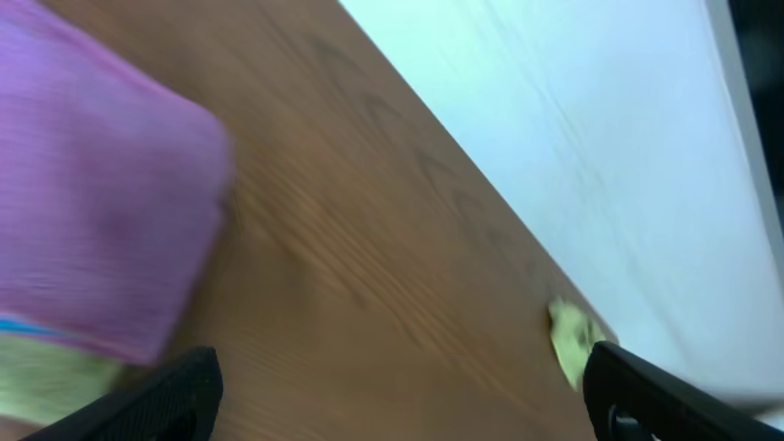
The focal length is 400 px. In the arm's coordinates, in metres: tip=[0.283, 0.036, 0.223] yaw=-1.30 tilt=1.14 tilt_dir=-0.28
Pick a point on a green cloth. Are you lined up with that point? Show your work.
Green cloth: pixel (55, 377)
Spot straight below the gripper: (112, 379)
Gap right in the image ≈ -0.025 m
Gap up in the image ≈ 0.000 m
Image right, in the arm's axes = (cos(yaw), sin(yaw)) = (cos(-1.30), sin(-1.30)) = (0.267, -0.964)
Image up, in the arm's axes = (-sin(yaw), cos(yaw)) = (0.964, 0.267)
Move = gap right · image right + gap up · image up = -0.025 · (0.267, -0.964) + 0.000 · (0.964, 0.267) = (-0.007, 0.024) m
New position = tip + move = (0.283, 0.036) + (-0.007, 0.024) = (0.276, 0.060) m
Length of the move = √((-0.007)² + 0.024²) = 0.025 m
Lined up (within 0.02 m)? 0.025 ≥ 0.02, so no
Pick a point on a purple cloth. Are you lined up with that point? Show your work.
Purple cloth: pixel (115, 161)
Spot straight below the gripper: (112, 379)
Gap right in the image ≈ -0.044 m
Gap up in the image ≈ 0.088 m
Image right, in the arm's axes = (cos(yaw), sin(yaw)) = (cos(-1.30), sin(-1.30)) = (0.267, -0.964)
Image up, in the arm's axes = (-sin(yaw), cos(yaw)) = (0.964, 0.267)
Move = gap right · image right + gap up · image up = -0.044 · (0.267, -0.964) + 0.088 · (0.964, 0.267) = (0.073, 0.066) m
New position = tip + move = (0.283, 0.036) + (0.073, 0.066) = (0.356, 0.102) m
Length of the move = √(0.073² + 0.066²) = 0.098 m
Lined up (within 0.02 m)? 0.098 ≥ 0.02, so no
